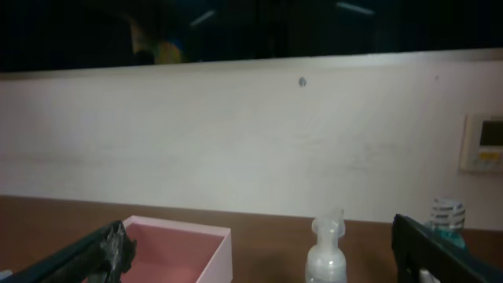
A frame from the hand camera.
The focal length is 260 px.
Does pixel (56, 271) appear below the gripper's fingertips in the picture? yes
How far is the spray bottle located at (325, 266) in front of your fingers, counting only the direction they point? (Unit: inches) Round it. 4
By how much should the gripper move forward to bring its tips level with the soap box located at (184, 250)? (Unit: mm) 248
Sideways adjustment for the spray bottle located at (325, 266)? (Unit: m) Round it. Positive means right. 0.08
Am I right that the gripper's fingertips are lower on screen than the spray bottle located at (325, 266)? no
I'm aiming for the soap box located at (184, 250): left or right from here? left
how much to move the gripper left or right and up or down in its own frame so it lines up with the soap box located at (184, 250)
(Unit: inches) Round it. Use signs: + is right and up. [-4, -11]
